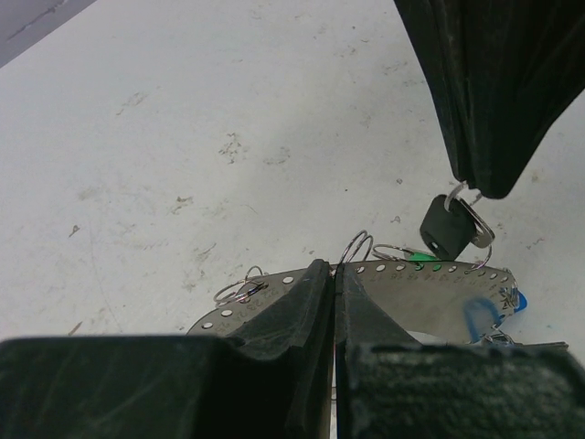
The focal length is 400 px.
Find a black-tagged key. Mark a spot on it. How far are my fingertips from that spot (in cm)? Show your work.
Where the fingertips would meet: at (334, 269), depth ≈ 14.9 cm
Black-tagged key: at (448, 229), depth ≈ 15.8 cm
Forward = object depth − fingertip depth = 15.8 − 14.9 = 0.9 cm
Right of the fingertips ≈ 4.5 cm
Down from the fingertips ≈ -1.5 cm
Distance = √(forward² + right² + down²) = √(0.9² + 4.5² + (-1.5)²) = 4.8 cm
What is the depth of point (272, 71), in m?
0.419
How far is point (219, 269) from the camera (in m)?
0.305
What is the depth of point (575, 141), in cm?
33.2
